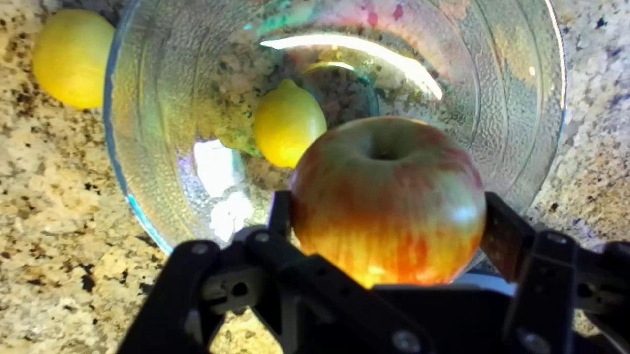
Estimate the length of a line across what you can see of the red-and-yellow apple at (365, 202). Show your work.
Actual span ≈ 7.3 cm
Opposite edges: (294, 205), (485, 197)
Apparent span = √((485 − 294)² + (205 − 197)²) = 191 px
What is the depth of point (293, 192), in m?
0.15
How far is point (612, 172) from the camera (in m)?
0.38
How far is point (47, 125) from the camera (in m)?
0.31
